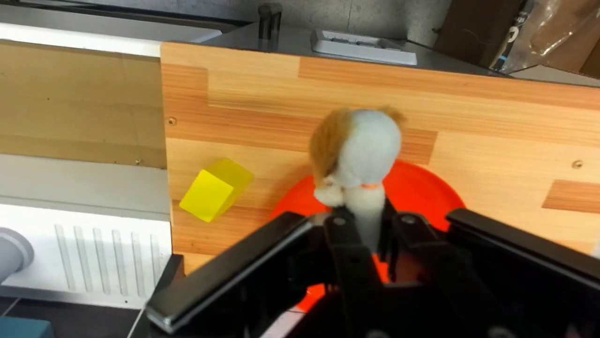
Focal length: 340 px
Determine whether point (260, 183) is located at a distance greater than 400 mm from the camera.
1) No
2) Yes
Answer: 1)
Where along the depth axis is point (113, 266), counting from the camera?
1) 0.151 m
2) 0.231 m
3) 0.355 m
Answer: 3)
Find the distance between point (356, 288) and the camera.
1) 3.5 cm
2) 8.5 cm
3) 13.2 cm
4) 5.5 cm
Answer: 2)
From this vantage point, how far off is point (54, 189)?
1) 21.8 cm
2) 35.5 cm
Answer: 2)
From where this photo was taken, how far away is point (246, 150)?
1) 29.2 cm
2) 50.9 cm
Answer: 1)
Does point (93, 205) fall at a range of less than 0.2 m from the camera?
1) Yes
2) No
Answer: 2)
